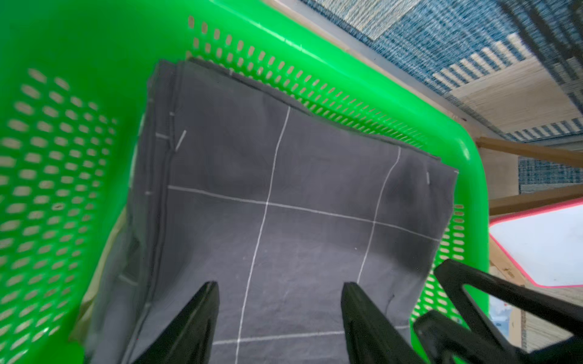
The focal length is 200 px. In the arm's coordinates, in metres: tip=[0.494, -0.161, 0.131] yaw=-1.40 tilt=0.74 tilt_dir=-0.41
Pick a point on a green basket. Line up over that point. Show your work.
Green basket: pixel (82, 52)
Spot straight below the gripper: (252, 266)
Error right in the picture ≈ -0.089 m
Error up in the picture ≈ 0.103 m
Picture right, in the arm's axes = (cos(yaw), sin(yaw)) = (cos(-1.40), sin(-1.40)) = (0.170, -0.985)
Picture up, in the arm's axes = (-sin(yaw), cos(yaw)) = (0.985, 0.170)
Move = error right × picture right + error up × picture up = -0.089 × (0.170, -0.985) + 0.103 × (0.985, 0.170) = (0.086, 0.105) m
New position = tip + move = (0.494, -0.161) + (0.086, 0.105) = (0.580, -0.056) m
Distance to move = √(0.086² + 0.105²) = 0.136 m
Lined up already (within 0.02 m)? 0.136 ≥ 0.02, so no
